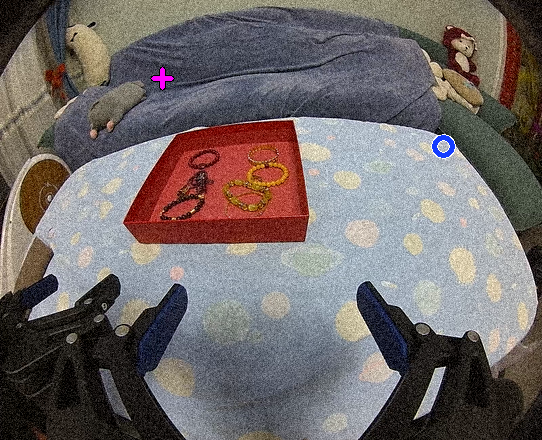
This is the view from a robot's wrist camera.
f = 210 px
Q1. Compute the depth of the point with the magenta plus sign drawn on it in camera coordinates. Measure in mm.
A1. 977mm

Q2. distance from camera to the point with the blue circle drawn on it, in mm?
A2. 403mm

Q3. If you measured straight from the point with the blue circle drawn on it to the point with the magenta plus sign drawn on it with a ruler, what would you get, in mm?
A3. 1526mm

